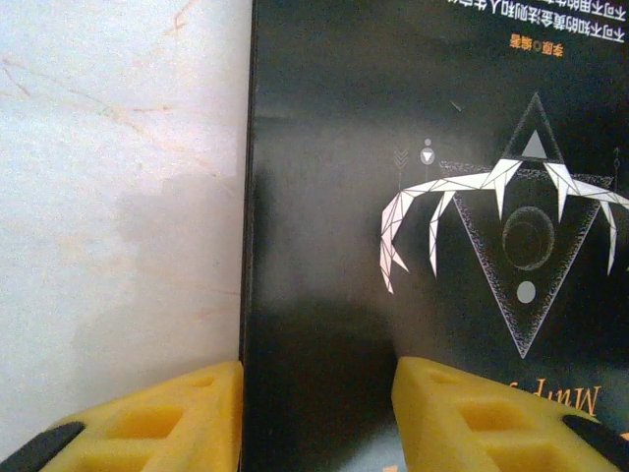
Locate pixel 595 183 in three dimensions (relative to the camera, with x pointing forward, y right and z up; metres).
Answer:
(0.106, 0.077, 0.014)

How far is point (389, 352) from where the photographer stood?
0.089m

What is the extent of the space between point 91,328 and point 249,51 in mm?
72

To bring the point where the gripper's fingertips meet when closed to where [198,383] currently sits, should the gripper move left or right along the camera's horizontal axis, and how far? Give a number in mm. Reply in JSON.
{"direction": "left", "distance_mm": 26}

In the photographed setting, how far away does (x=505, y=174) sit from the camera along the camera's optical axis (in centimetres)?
9.7

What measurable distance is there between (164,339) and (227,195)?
3.6cm

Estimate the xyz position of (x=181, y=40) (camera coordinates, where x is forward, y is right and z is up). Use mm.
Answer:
(86, -30, 44)

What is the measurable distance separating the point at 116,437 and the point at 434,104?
92 mm

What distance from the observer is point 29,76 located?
78 millimetres

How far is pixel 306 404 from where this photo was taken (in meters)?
0.085

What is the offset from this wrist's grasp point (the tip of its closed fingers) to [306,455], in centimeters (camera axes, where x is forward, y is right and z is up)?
(-0.8, -0.4, -1.4)

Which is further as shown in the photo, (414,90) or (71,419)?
(414,90)

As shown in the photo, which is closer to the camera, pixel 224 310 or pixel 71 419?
pixel 71 419

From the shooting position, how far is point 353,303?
8.6 centimetres

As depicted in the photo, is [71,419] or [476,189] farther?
[476,189]

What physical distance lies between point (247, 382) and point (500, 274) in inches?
2.65

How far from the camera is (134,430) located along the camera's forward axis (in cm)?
6.8

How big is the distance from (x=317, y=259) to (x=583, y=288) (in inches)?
3.07

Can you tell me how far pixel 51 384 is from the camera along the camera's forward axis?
0.268 ft

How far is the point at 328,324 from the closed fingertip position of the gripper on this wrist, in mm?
17

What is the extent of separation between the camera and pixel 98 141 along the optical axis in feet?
0.270

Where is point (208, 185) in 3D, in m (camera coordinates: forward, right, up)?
(0.089, -0.025, 0.012)

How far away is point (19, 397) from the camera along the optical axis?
0.263ft

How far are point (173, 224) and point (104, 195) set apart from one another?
0.015m
